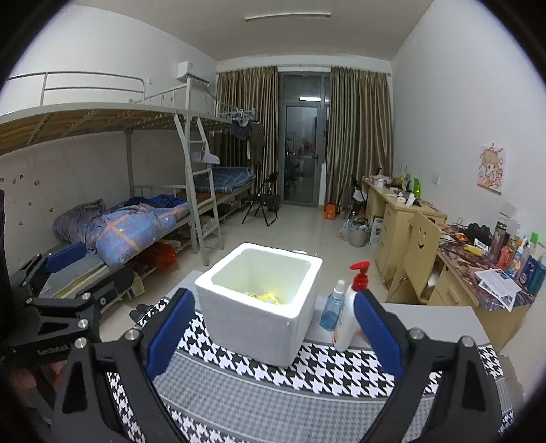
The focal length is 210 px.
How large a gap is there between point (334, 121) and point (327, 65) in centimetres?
112.8

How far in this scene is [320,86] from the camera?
3.070 m

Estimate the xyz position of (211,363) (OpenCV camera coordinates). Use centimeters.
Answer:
(-11.7, 25.0, 33.1)

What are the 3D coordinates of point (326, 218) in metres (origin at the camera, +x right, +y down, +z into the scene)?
(0.875, -0.227, 3.354)

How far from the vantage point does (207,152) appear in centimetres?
190.0

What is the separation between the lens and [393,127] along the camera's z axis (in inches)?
114.30

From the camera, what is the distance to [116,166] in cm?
183.4

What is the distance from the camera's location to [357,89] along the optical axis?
9.133 ft

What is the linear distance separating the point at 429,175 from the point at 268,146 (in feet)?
8.839

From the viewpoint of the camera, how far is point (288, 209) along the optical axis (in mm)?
3739

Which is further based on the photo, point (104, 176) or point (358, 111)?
point (358, 111)

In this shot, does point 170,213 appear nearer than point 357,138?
Yes

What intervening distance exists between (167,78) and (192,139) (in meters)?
1.187

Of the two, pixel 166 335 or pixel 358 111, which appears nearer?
pixel 166 335

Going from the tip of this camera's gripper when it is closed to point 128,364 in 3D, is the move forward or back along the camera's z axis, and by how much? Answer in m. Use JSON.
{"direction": "back", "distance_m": 0.076}

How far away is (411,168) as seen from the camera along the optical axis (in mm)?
2269

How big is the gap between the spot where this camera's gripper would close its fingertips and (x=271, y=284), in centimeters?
33.2

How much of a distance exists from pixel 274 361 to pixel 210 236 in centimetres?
241.1

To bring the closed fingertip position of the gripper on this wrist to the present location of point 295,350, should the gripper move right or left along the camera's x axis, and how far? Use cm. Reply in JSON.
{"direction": "right", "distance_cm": 3.7}

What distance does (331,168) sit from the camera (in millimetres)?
3424

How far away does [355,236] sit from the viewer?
2.402m

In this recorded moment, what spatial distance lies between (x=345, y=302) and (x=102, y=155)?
100.65 inches

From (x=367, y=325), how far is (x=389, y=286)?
6.163 feet

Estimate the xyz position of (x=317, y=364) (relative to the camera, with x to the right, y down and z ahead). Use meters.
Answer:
(0.086, 0.253, 0.340)

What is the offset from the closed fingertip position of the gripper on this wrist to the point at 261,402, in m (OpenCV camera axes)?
(-0.021, 0.245, 0.134)

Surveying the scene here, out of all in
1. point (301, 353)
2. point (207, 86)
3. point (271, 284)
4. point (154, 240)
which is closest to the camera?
point (301, 353)

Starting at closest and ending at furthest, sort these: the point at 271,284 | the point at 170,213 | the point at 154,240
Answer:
the point at 271,284, the point at 154,240, the point at 170,213
